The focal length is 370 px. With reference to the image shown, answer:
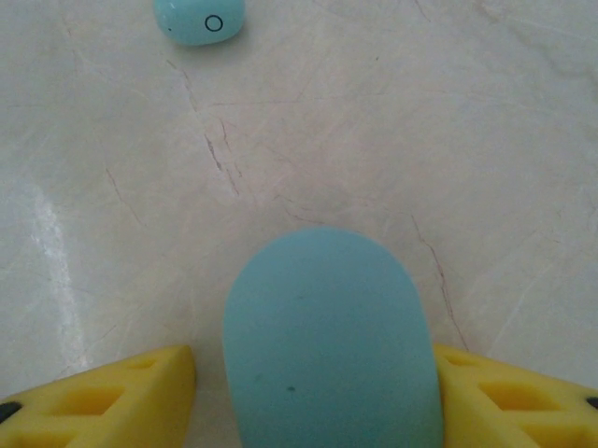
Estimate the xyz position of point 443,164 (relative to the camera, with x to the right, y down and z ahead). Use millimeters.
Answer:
(39, -16, 95)

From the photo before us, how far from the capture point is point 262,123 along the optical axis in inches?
3.74

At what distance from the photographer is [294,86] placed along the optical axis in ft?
0.312

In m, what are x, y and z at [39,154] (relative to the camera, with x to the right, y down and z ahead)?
(-0.067, -0.019, 0.095)

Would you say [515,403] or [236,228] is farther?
[236,228]

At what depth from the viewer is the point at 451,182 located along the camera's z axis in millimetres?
95

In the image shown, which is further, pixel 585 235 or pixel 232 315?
pixel 585 235

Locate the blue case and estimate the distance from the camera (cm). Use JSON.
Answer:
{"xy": [327, 309], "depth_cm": 7.2}

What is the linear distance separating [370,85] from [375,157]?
0.062 feet

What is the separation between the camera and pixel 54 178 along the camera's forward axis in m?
0.095

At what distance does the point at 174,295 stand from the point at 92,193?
3.4cm

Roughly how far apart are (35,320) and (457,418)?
102mm

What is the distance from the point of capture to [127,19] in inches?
3.76

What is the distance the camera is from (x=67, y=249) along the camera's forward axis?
0.095m

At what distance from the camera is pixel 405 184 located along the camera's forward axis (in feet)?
0.311

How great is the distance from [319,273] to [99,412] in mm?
52

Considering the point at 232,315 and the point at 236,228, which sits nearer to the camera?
the point at 232,315

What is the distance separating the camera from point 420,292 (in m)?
0.095
